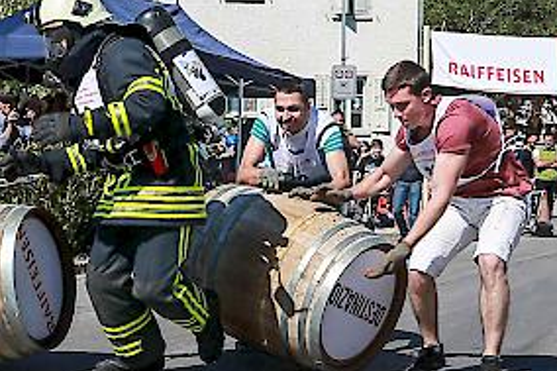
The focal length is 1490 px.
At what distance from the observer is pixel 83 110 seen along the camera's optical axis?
7.84 metres

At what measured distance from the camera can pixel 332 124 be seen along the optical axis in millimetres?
10286

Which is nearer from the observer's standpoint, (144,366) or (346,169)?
(144,366)

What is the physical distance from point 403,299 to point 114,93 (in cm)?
207

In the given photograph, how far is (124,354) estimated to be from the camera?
26.8ft

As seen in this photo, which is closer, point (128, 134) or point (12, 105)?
point (128, 134)

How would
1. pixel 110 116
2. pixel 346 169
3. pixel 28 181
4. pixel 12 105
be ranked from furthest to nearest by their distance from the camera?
pixel 12 105 > pixel 28 181 > pixel 346 169 > pixel 110 116

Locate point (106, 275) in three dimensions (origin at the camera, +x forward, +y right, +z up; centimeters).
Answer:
(791, -91, -48)

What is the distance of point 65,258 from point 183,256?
0.72 meters

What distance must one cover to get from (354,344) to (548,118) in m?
64.7

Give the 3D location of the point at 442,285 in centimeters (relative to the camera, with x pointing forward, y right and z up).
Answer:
(1494, 164, -100)

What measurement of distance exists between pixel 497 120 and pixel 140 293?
2.23 metres

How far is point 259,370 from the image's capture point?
8.59m

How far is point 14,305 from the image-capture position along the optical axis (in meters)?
7.64

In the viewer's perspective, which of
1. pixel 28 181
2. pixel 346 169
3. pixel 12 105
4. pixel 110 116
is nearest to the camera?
pixel 110 116

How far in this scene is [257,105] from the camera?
4622 centimetres

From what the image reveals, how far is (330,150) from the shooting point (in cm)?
1010

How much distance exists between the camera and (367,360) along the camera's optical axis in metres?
8.33

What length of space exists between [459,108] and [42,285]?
2438 millimetres

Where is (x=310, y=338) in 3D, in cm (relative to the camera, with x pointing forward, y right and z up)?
(799, 17, -82)

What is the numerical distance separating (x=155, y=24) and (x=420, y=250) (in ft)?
6.33

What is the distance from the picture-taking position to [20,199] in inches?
593

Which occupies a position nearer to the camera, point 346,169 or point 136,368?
point 136,368
